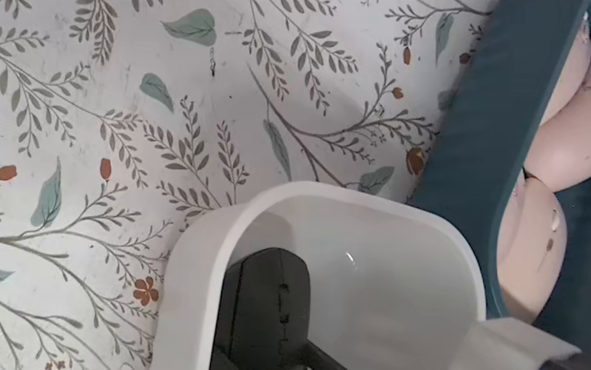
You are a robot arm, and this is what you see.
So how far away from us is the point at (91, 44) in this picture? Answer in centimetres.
23.1 centimetres or so.
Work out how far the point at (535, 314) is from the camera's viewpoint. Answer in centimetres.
Roughly 41.0 centimetres.
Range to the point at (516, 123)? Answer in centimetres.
Estimated at 33.2 centimetres.
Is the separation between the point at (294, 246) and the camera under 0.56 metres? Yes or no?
yes
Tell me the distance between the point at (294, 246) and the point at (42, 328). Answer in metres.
About 0.148 metres.
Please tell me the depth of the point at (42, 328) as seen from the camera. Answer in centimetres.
It's about 21.0 centimetres away.
